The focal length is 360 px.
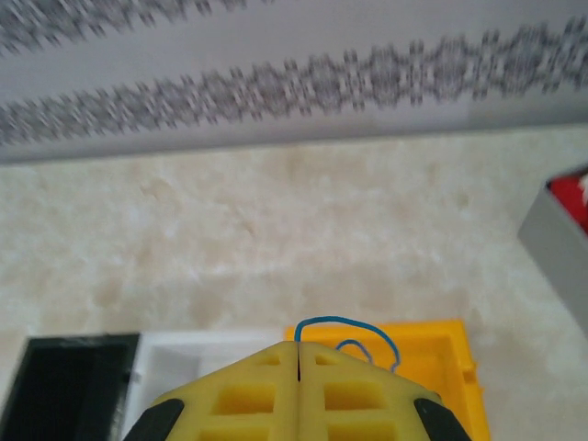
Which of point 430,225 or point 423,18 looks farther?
point 430,225

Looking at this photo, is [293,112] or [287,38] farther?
[293,112]

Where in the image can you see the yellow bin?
(441,358)

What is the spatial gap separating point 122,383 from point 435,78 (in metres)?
0.381

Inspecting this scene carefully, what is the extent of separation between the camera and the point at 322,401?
0.064 meters

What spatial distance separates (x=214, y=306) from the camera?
371 millimetres

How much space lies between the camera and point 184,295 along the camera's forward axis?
388 millimetres

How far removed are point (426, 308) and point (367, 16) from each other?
25.4cm

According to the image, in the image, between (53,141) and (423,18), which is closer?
(423,18)

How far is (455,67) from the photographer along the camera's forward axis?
33.1 centimetres

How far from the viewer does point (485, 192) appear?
0.346 meters

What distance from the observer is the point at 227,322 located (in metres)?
0.359

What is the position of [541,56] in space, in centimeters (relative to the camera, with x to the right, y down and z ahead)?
(21.4, -14.5, 30.9)

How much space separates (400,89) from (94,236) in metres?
0.410

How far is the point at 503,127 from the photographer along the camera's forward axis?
0.382 metres

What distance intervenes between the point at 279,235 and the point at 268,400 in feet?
1.051

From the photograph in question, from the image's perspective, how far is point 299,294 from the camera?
1.155ft

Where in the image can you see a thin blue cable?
(335, 320)

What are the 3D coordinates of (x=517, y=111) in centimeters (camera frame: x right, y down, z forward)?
(22.6, -11.4, 36.2)
